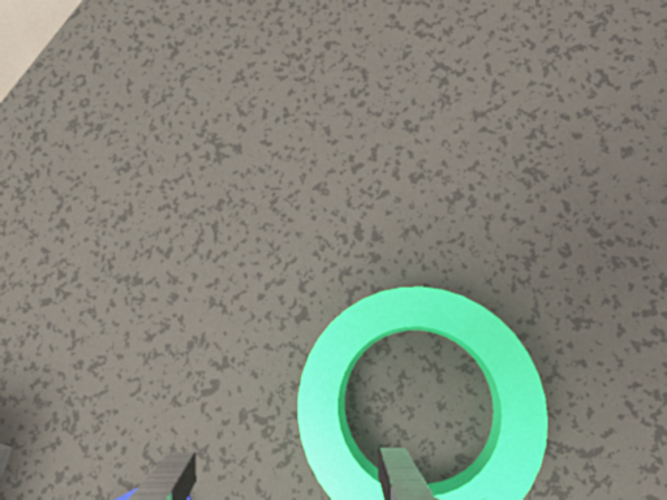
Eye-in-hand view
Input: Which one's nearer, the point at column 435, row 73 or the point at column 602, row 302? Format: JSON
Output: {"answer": "point at column 602, row 302"}
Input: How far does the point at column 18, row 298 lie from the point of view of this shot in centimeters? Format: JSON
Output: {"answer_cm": 29.7}
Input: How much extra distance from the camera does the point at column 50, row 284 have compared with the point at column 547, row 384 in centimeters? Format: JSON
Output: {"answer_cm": 6.1}
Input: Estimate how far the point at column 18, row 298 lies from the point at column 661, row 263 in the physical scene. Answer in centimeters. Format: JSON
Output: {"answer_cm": 37.2}
